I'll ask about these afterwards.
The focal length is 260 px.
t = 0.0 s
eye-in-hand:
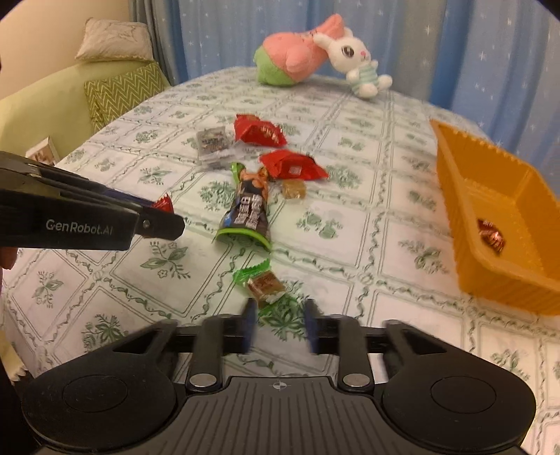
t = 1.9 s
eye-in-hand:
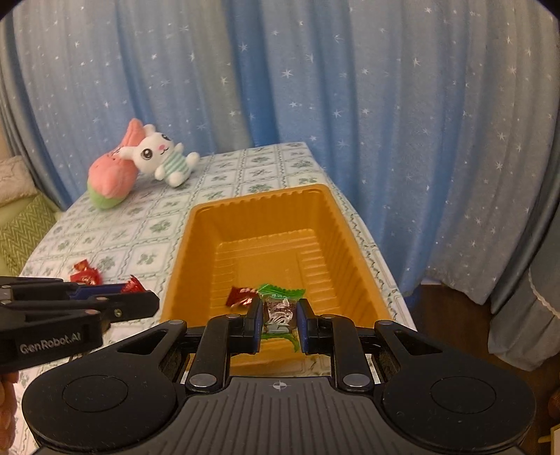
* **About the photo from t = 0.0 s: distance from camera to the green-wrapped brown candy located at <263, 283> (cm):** 17
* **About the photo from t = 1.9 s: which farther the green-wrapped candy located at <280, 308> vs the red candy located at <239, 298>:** red candy
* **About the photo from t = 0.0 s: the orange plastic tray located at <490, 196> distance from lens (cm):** 28
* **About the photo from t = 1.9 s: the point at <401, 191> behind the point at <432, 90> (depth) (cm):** 26
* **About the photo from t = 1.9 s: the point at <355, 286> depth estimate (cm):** 25
